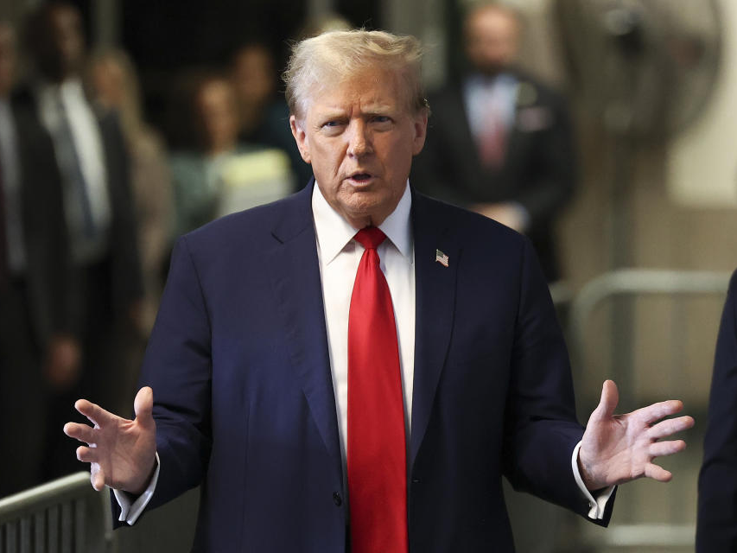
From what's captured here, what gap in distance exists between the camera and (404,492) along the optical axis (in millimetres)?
5129

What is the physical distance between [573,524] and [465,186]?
72.1 inches

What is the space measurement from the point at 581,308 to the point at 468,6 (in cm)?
648

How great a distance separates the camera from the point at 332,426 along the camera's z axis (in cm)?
511

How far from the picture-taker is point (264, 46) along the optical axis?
17.0 metres

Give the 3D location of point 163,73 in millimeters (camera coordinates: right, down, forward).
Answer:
(-1144, -1132, 16744)

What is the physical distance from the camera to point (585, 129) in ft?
59.6

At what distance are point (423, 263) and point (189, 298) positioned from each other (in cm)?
42

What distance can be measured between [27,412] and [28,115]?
3.83ft

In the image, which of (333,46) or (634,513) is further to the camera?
(634,513)

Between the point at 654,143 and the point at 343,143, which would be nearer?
the point at 343,143

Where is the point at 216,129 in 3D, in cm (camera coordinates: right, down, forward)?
(-71, -69, 1405)

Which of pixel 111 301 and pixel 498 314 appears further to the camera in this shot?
pixel 111 301

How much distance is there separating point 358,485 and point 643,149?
13055 millimetres

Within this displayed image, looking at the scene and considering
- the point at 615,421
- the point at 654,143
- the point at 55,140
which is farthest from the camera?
the point at 654,143

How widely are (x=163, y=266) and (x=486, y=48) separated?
2.18 m

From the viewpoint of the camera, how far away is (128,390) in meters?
13.6

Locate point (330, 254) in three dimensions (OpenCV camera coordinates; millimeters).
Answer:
(-69, -40, 5406)

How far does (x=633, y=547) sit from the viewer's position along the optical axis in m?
12.1

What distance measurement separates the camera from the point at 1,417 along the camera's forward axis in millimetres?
11758

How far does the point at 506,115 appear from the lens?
548 inches

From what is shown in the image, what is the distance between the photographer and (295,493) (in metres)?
5.16

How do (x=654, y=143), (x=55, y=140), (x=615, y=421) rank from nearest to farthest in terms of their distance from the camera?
(x=615, y=421) < (x=55, y=140) < (x=654, y=143)
